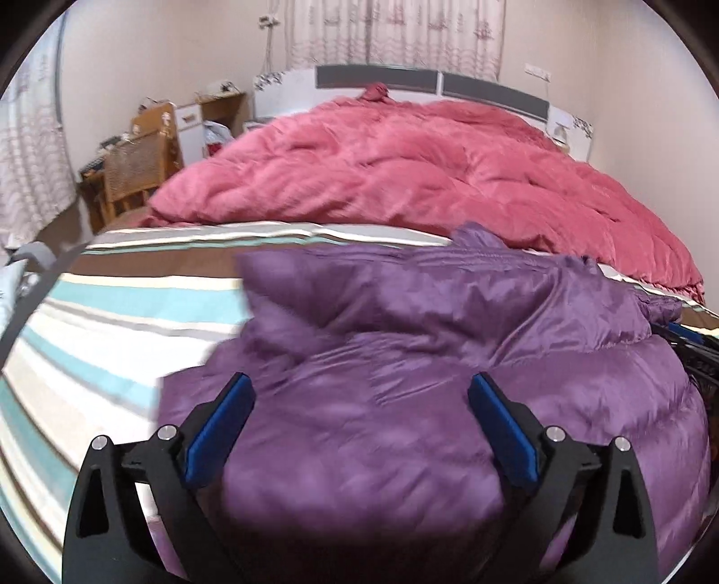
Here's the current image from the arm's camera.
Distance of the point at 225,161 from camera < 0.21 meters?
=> No
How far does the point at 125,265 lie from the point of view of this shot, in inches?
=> The depth is 10.1 inches.
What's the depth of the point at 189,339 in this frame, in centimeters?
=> I'd say 18.6 centimeters.
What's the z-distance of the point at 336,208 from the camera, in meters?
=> About 0.375 meters from the camera.
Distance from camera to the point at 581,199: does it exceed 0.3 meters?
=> Yes
